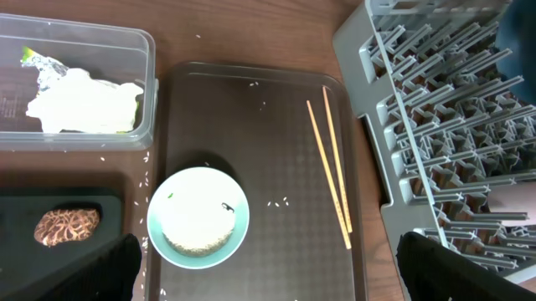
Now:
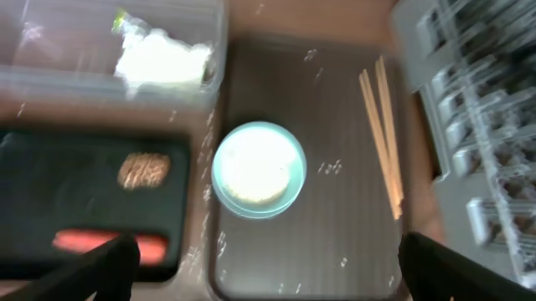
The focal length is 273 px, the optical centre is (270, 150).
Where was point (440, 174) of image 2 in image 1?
[387, 200]
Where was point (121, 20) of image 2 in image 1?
[31, 59]
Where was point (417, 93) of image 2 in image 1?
[363, 118]
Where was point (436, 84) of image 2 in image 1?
[381, 110]
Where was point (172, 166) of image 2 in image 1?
[102, 216]
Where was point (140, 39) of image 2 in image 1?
[57, 78]
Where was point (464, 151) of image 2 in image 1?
[408, 179]
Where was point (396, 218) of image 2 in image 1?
[348, 248]
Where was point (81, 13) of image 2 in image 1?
out of view
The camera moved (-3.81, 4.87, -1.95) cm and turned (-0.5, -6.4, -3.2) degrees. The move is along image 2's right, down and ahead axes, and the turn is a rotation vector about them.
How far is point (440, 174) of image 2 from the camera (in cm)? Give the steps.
Same point in image 1: (387, 200)
Lens distortion: small
Without the rotation = (387, 200) rotated by (0.5, 6.4, 3.2) degrees = (422, 208)
Parallax in y = 208 - 174 = 34 px
Pixels from centre = 208 - 150 = 58 px
Depth = (focal length * move down - pixels from centre * move ahead) / parallax = (273 * 4.87 - 58 * (-1.95)) / 34 = (1329.51 - (-113.1)) / 34 = 1442.61 / 34 = 42.4 cm
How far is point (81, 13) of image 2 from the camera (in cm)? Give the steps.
Same point in image 1: out of view, so can't triangulate
Estimated depth ~ 36.9 cm
